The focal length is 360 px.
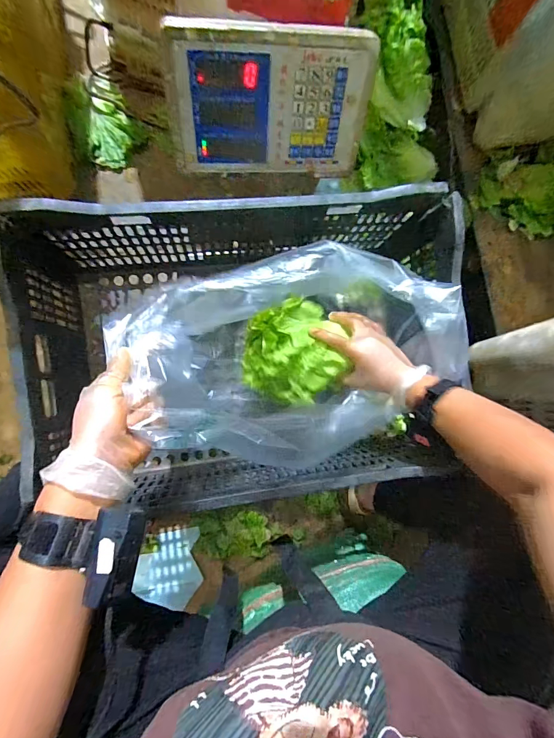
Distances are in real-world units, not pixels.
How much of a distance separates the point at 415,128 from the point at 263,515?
2.945ft

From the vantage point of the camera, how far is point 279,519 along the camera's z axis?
30.47 inches

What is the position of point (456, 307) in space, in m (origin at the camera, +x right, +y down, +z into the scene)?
(0.225, -0.076, 0.456)

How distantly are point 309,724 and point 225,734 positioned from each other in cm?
4.8

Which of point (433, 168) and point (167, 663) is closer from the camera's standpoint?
point (167, 663)

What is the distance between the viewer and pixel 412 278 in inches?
19.29

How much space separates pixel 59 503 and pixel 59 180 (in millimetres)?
664

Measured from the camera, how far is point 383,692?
0.19 meters

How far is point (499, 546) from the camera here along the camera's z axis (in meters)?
0.41

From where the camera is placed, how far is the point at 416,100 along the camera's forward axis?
772 millimetres

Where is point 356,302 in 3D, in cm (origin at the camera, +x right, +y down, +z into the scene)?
(15.3, -12.7, 69.8)

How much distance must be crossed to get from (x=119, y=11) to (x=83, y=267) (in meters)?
0.48

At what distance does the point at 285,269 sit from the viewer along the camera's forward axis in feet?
1.46

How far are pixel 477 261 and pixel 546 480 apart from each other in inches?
21.69

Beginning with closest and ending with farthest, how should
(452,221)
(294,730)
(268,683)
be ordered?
(294,730), (268,683), (452,221)

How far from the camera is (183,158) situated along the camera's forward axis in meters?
0.47

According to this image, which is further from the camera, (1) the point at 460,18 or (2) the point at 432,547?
(1) the point at 460,18

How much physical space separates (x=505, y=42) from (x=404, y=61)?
0.640 feet

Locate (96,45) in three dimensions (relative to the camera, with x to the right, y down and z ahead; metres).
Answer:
(-0.357, -0.639, 0.742)

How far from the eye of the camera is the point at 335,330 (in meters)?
0.55

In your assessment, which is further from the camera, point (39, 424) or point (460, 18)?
point (460, 18)

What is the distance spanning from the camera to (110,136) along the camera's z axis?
75.3 cm

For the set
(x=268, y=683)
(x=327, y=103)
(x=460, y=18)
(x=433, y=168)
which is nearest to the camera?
(x=268, y=683)
